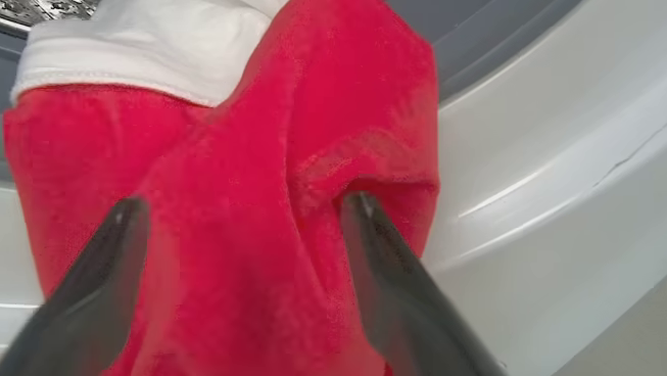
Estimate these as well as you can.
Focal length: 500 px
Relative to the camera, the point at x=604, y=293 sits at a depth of 0.265m.
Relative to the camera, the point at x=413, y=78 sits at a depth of 0.171m.
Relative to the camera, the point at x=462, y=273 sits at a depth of 0.237m.
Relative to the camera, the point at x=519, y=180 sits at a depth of 0.218m.
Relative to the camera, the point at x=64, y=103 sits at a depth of 0.154m.
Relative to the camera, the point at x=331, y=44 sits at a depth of 0.158m.
